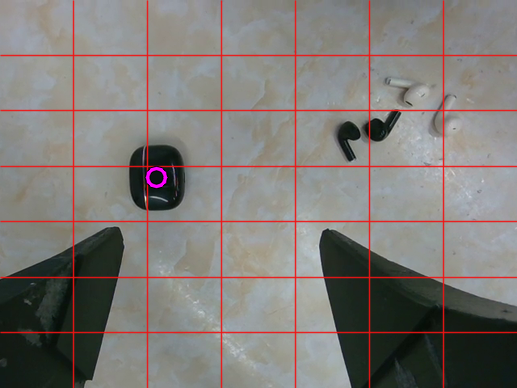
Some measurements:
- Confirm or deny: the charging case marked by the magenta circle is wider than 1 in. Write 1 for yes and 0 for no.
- 1
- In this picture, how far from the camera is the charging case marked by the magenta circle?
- 11.0 in.
